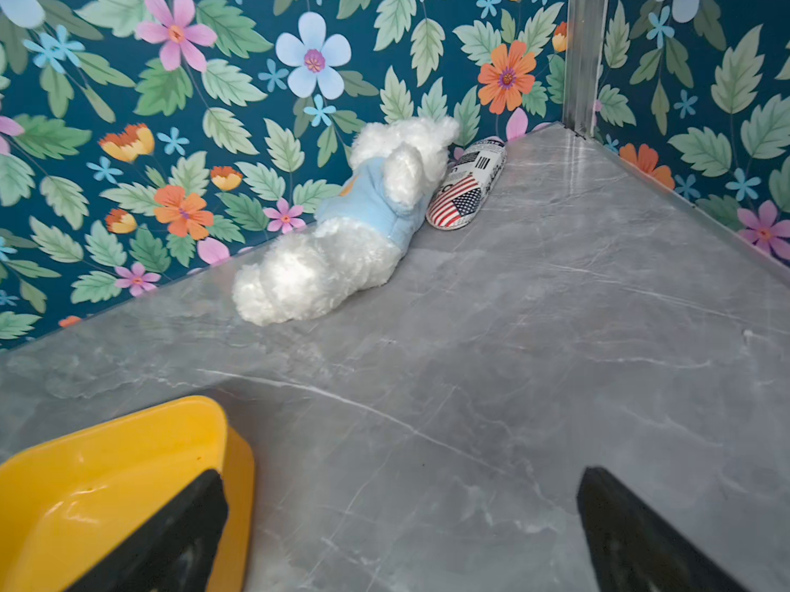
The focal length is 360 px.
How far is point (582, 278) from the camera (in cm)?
34.8
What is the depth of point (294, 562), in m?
0.264
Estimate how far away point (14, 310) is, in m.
0.535
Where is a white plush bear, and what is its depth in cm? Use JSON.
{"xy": [335, 259], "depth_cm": 30.7}
